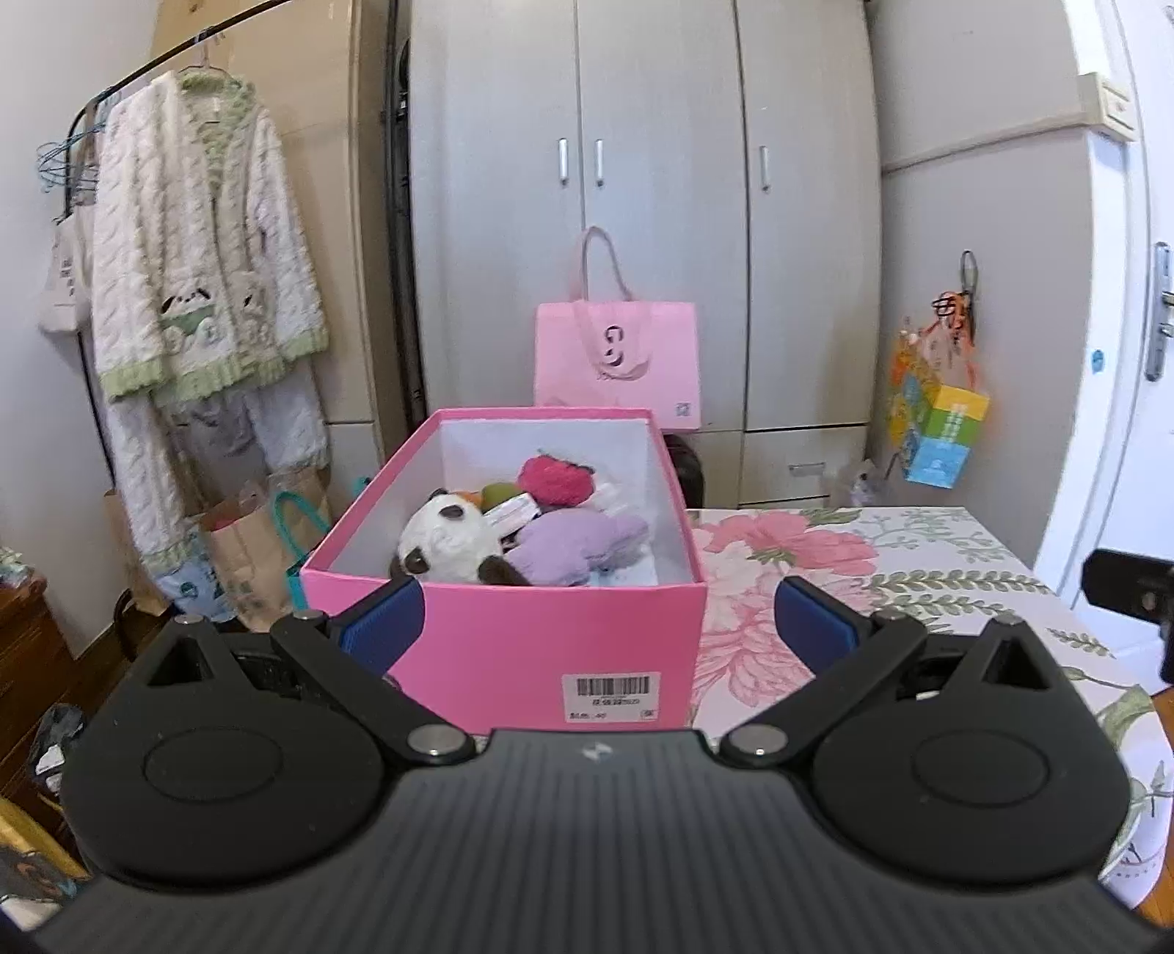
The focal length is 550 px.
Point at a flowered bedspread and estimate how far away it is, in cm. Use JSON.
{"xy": [927, 561], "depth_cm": 43.0}
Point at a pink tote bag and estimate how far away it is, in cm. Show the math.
Position in the image: (629, 352)
Edges: (536, 326), (696, 329)
Span in the image = √((696 − 536)² + (329 − 326)²) = 160 px
True span ≈ 31.0 cm
Distance = focal length × true span / span in the image = 550 × 31.0 / 160 = 106.6 cm
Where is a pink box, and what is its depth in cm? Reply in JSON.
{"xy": [499, 657], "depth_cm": 25.3}
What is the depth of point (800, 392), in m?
1.202
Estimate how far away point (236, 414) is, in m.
1.164
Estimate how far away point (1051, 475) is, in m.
0.612
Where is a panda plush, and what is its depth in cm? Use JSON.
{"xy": [450, 541], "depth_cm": 36.1}
